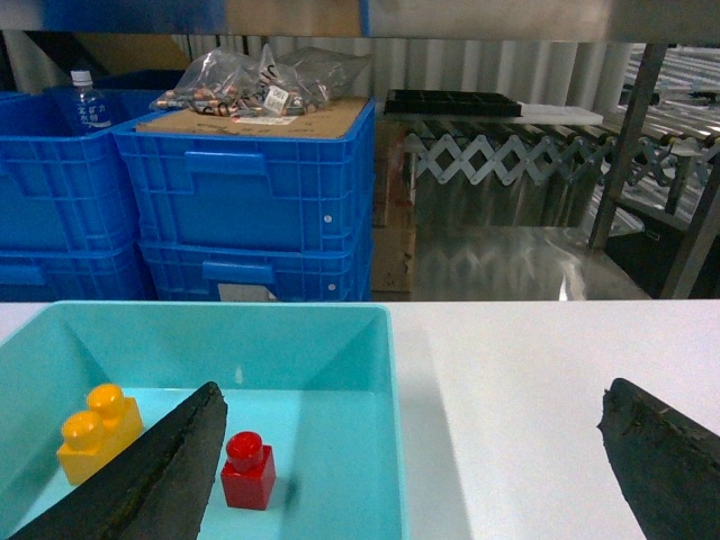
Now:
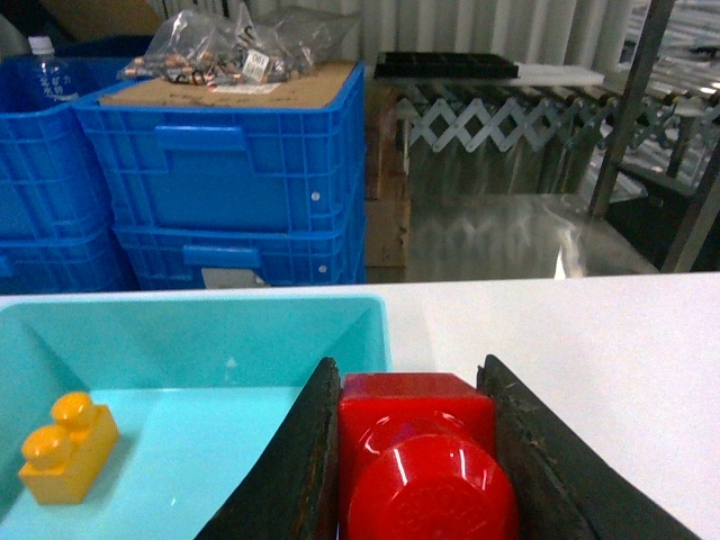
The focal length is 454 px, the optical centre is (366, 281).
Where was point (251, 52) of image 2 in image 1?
[272, 87]
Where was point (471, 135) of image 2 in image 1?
[476, 169]
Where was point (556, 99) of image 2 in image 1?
[557, 137]
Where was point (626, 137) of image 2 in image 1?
[624, 174]
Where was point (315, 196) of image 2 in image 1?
[327, 218]
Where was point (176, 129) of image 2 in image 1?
[203, 155]
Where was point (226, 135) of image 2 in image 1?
[249, 161]
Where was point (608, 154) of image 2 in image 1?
[606, 190]
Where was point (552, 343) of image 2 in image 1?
[547, 359]
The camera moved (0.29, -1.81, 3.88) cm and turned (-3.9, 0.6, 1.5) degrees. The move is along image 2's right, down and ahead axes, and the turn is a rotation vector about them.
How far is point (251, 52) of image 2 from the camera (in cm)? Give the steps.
Match in image 1: (272, 87)
Lens distortion: small
Corrected for the turn = (272, 87) rotated by (3.9, -0.6, -1.5) degrees = (258, 52)
Shift in x = 258 - 251 = 7 px, too small to triangulate
Depth ≈ 70.1 cm
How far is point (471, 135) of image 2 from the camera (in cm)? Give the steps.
Match in image 1: (476, 169)
Lens distortion: small
Corrected for the turn = (476, 169) rotated by (3.9, -0.6, -1.5) degrees = (470, 133)
Shift in y = 133 - 135 = -2 px, too small to triangulate
Depth ≈ 147.9 cm
